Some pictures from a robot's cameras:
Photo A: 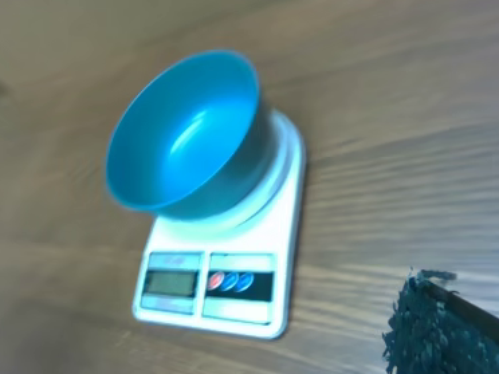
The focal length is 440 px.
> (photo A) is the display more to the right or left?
left
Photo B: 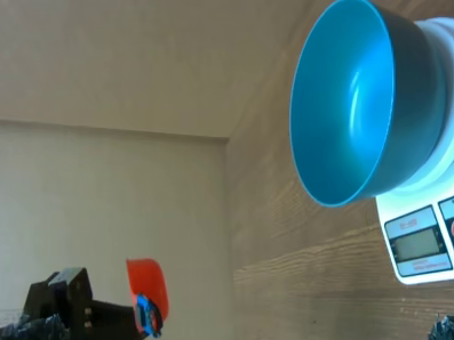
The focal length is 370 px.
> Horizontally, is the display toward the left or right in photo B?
right
